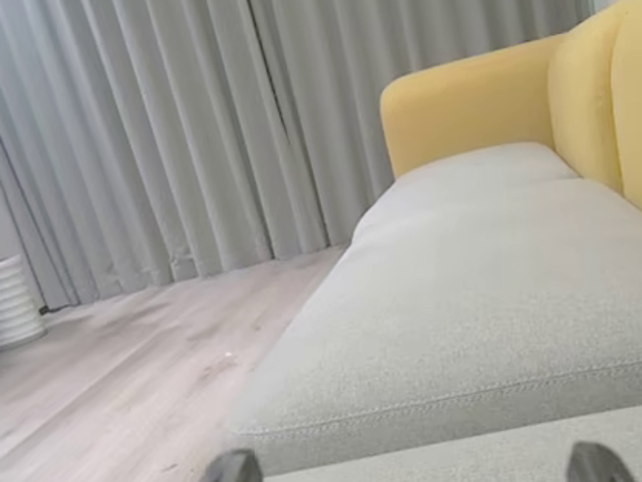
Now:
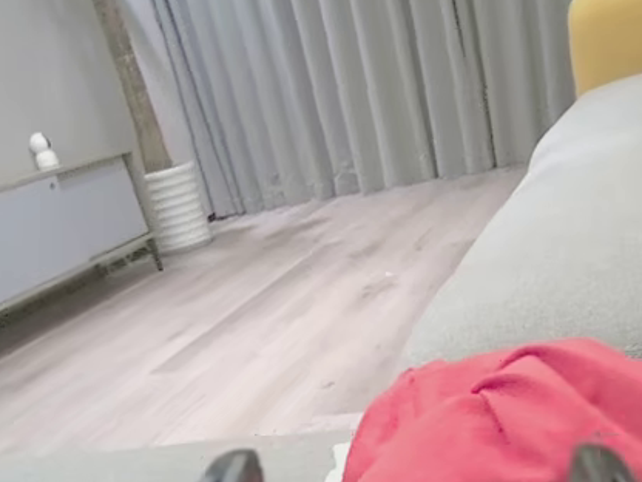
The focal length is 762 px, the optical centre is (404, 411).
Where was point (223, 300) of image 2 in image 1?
[58, 393]
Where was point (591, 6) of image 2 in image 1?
[400, 98]
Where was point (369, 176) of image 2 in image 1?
[206, 261]
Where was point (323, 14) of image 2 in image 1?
[147, 108]
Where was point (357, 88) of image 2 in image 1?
[187, 177]
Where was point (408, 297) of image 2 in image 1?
[248, 375]
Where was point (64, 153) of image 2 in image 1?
out of view
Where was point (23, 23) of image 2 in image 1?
out of view
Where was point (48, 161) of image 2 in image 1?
out of view
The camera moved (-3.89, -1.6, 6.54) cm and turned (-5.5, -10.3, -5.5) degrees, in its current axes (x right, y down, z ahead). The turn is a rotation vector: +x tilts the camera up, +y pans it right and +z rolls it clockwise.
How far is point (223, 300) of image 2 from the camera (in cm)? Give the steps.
Match in image 1: (58, 393)
Lens distortion: small
Without the rotation = (58, 393) rotated by (5.5, 10.3, 5.5) degrees = (216, 298)
Parallax in x = 216 - 223 = -7 px, too small to triangulate
Depth by eye ≈ 251.4 cm
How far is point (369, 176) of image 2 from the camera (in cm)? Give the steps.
Match in image 1: (206, 261)
Lens distortion: small
Without the rotation = (206, 261) rotated by (5.5, 10.3, 5.5) degrees = (363, 177)
Parallax in x = 363 - 369 = -6 px, too small to triangulate
Depth by eye ≈ 394.5 cm
